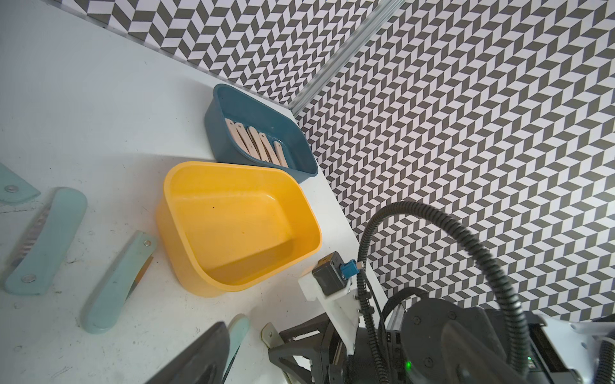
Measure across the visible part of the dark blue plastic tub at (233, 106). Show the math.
Physical span: about 26.3 cm
Opposite edges: (205, 117), (311, 152)
Span in the image = sqrt((311 - 205)^2 + (152 - 117)^2) = 112 px
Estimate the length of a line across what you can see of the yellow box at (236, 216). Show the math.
Physical span: about 24.7 cm
Opposite edges: (164, 245), (302, 191)
Span in the image = sqrt((302 - 164)^2 + (245 - 191)^2) = 148 px
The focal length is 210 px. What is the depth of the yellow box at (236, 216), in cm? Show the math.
Distance = focal length * physical span / span in the image = 210 * 24.7 / 148 = 35.0 cm
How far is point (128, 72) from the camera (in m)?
0.335
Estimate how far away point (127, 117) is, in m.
0.301
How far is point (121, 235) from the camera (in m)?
0.236
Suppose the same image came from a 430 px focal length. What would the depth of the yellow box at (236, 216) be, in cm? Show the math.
Distance = focal length * physical span / span in the image = 430 * 24.7 / 148 = 71.8 cm
